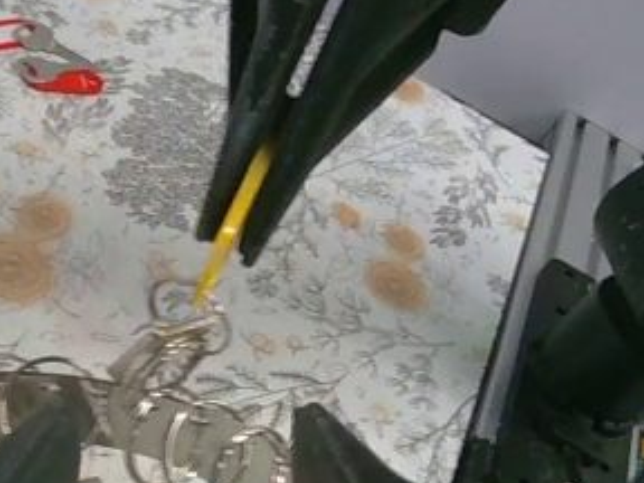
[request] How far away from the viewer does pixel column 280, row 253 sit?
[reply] 48.8 cm.
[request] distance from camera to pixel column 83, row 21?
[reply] 56.8 cm.
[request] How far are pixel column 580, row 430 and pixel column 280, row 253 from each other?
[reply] 18.3 cm.
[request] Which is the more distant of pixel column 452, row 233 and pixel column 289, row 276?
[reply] Pixel column 452, row 233.
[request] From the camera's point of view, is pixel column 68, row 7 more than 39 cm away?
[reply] Yes.
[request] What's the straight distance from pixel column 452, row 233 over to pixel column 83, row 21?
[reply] 27.7 cm.
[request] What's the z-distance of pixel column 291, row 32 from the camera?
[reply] 15.8 cm.
